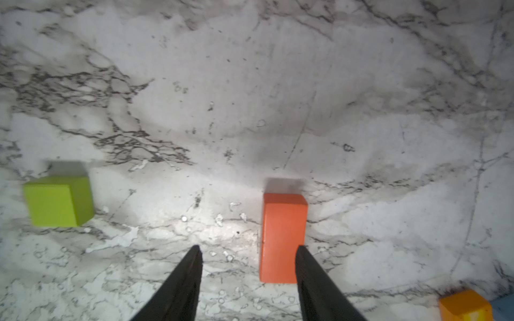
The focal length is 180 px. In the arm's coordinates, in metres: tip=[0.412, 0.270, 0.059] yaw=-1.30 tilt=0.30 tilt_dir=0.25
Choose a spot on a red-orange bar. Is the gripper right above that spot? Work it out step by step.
Red-orange bar: pixel (282, 236)
Going straight down, the gripper lands at: (247, 214)
Offset right in the picture ≈ 0.025 m
Offset up in the picture ≈ -0.008 m
Picture right, in the arm's axes = (cos(yaw), sin(yaw)) = (cos(-1.30), sin(-1.30)) = (0.267, -0.964)
Picture up, in the arm's axes = (-sin(yaw), cos(yaw)) = (0.964, 0.267)
Move = offset right × picture right + offset up × picture up = 0.025 × (0.267, -0.964) + (-0.008) × (0.964, 0.267) = (-0.001, -0.026) m
New position = tip + move = (0.412, 0.270) + (-0.001, -0.026) = (0.411, 0.244) m
Length of the move = √((-0.001)² + (-0.026)²) = 0.026 m
Lined up (within 0.02 m)? 0.026 ≥ 0.02, so no
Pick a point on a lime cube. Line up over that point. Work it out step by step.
Lime cube: pixel (58, 201)
Going straight down, the gripper lands at: (247, 214)
Offset right in the picture ≈ -0.125 m
Offset up in the picture ≈ 0.017 m
Picture right, in the arm's axes = (cos(yaw), sin(yaw)) = (cos(-1.30), sin(-1.30)) = (0.267, -0.964)
Picture up, in the arm's axes = (-sin(yaw), cos(yaw)) = (0.964, 0.267)
Move = offset right × picture right + offset up × picture up = -0.125 × (0.267, -0.964) + 0.017 × (0.964, 0.267) = (-0.017, 0.125) m
New position = tip + move = (0.412, 0.270) + (-0.017, 0.125) = (0.395, 0.395) m
Length of the move = √((-0.017)² + 0.125²) = 0.126 m
Lined up before the move (within 0.02 m)? 0.126 ≥ 0.02, so no
